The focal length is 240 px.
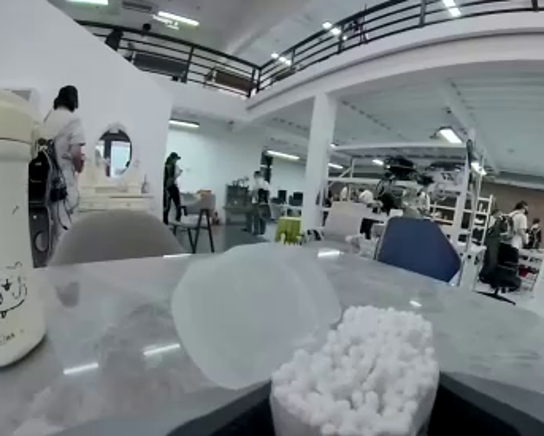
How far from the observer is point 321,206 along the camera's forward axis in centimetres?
328.7

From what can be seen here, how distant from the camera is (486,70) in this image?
59.92 inches

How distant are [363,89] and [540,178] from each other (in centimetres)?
481.0

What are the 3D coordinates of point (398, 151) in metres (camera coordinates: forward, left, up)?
(2.499, -1.397, 0.823)

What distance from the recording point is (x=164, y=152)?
3131mm

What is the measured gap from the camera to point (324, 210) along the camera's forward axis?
10.690 ft

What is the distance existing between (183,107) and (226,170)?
5.932ft

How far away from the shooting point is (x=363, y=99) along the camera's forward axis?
11.838 feet

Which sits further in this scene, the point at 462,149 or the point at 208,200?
the point at 208,200

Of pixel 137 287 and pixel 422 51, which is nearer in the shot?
pixel 137 287

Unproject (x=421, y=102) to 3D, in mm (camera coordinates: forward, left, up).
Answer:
(3099, -2114, 1889)

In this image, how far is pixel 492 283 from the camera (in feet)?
7.463

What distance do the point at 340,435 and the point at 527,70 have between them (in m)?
2.778

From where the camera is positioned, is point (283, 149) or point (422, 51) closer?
point (422, 51)

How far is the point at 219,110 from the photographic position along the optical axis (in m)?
4.758

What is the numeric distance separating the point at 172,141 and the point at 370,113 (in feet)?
13.160

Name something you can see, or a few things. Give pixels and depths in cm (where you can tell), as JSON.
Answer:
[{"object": "clear plastic cotton swab container", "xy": [352, 417]}, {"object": "white column", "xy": [317, 164], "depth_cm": 329.4}, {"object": "translucent round lid", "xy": [249, 313]}]

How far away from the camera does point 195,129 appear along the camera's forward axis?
17.840 ft
